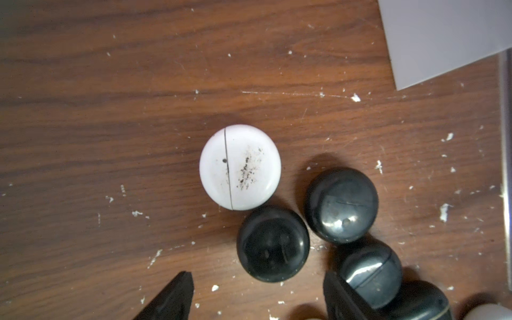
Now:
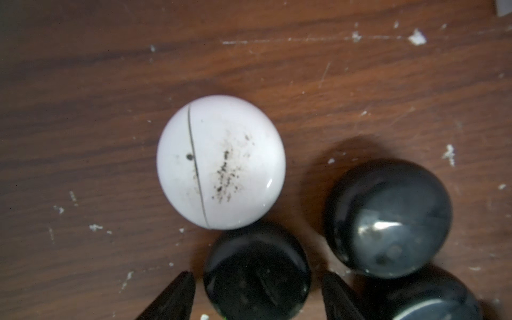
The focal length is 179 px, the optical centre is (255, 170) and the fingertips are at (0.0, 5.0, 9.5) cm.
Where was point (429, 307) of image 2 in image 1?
[370, 263]
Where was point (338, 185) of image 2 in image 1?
[312, 184]
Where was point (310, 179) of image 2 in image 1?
[295, 179]
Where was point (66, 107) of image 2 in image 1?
[130, 124]
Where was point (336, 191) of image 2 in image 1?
[311, 187]
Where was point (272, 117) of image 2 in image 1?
[272, 139]
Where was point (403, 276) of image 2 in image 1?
[353, 241]
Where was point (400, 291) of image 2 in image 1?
[353, 255]
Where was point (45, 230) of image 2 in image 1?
[95, 215]
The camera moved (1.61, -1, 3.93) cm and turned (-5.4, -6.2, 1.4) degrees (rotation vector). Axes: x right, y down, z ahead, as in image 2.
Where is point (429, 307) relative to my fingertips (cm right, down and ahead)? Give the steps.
In image 1: (370, 263)
Lens distortion: small
Without the rotation = (370, 263) rotated by (5.4, 6.2, -1.4) degrees = (396, 246)
Parallax in y = 246 - 307 = -61 px
Pixels from centre = 246 - 170 = 76 px
Depth = (focal length × move down - pixels from centre × move ahead) / parallax = (179 × (-1) - 76 × 3.93) / (-61) = (-179 - 298.68) / (-61) = -477.68 / (-61) = 7.8 cm
Right of the camera ≈ 7.7 cm
Down from the camera ≈ 5.6 cm
From the fingertips = (right, down, depth) - fingertips = (7.7, 5.6, 7.8) - (0.0, 5.0, 9.5) = (7.7, 0.6, -1.7) cm
Would the fingertips close on that exact spot? no
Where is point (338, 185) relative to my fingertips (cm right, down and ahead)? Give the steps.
In image 1: (312, 184)
Lens distortion: small
Without the rotation = (312, 184) rotated by (5.4, 6.2, -1.4) degrees = (334, 166)
Parallax in y = 166 - 185 = -19 px
Pixels from centre = 166 - 170 = -4 px
Depth = (focal length × move down - pixels from centre × move ahead) / parallax = (179 × (-1) - (-4) × 3.93) / (-19) = (-179 - (-15.72)) / (-19) = -163.28 / (-19) = 8.6 cm
Right of the camera = (x - centre x) × depth / focal length = (338 - 255) × 8.6 / 179 = 4.0 cm
Down from the camera = (y - centre y) × depth / focal length = (185 - 170) × 8.6 / 179 = 0.7 cm
From the fingertips = (right, down, depth) - fingertips = (4.0, 0.7, 8.6) - (0.0, 5.0, 9.5) = (4.0, -4.3, -0.9) cm
Would the fingertips close on that exact spot? no
